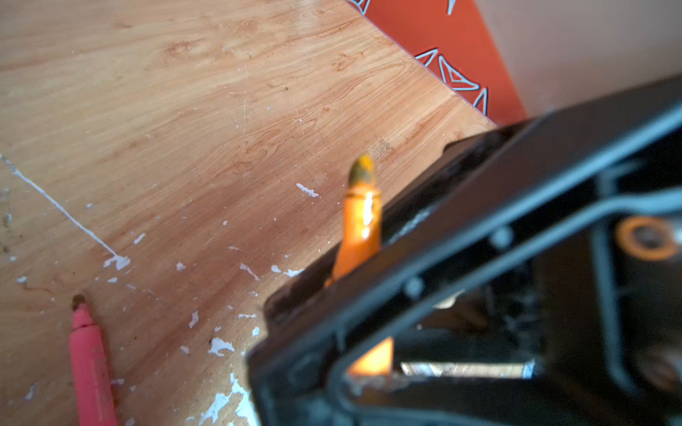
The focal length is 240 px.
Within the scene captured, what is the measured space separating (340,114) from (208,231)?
230 millimetres

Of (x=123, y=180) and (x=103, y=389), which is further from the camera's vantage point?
(x=123, y=180)

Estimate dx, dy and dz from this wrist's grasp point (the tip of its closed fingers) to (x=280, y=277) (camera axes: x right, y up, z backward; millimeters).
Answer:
(-62, -14, -135)

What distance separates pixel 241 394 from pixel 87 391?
9.4cm

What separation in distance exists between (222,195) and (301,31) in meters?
0.33

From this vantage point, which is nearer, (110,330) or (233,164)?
(110,330)

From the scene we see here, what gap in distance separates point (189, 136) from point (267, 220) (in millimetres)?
130

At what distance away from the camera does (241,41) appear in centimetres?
36.5

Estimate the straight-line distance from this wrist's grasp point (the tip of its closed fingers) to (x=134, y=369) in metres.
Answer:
0.18

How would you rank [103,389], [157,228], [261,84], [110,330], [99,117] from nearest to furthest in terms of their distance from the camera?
[103,389]
[110,330]
[157,228]
[99,117]
[261,84]

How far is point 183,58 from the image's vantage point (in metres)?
0.32

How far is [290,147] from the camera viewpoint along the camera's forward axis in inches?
11.86

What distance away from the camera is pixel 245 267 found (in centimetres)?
22.4

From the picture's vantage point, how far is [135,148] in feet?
0.81

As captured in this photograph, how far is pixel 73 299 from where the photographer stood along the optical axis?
0.17 m

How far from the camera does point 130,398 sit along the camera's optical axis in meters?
0.17

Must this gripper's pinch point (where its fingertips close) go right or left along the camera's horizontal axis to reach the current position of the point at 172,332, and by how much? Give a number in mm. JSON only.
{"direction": "left", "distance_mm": 136}

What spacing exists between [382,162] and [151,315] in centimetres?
28.5

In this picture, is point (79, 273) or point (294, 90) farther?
point (294, 90)

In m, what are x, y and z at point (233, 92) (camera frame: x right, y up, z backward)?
(-0.150, 0.139, -0.316)

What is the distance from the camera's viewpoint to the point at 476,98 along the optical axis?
0.53 meters

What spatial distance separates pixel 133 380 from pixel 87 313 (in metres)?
0.06

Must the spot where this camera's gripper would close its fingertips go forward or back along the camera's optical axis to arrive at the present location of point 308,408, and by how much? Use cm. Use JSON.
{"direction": "back", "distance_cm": 4.4}

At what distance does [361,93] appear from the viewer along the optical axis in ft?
1.28

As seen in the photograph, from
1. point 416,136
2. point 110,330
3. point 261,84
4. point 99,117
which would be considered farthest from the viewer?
point 416,136

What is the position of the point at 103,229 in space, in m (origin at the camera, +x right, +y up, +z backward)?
(-0.211, -0.020, -0.206)

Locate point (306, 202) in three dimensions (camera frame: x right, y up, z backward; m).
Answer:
(-0.046, 0.002, -0.272)
